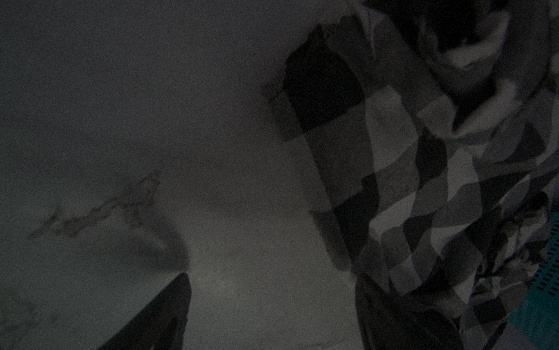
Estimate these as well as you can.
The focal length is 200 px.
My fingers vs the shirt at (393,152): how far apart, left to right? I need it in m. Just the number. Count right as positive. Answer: 0.071
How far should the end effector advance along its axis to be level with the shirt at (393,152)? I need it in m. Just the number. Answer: 0.046
